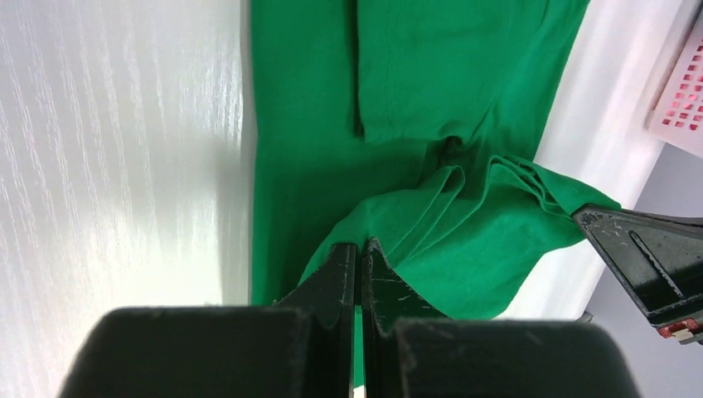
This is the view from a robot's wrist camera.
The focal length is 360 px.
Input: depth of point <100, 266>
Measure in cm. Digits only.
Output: 13.7
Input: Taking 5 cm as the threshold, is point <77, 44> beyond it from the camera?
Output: yes
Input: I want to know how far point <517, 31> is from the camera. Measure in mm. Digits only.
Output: 207
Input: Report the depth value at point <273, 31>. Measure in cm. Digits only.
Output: 13.8
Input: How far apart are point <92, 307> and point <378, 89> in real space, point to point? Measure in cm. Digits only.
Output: 15.3
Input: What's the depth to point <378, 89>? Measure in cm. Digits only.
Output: 17.1
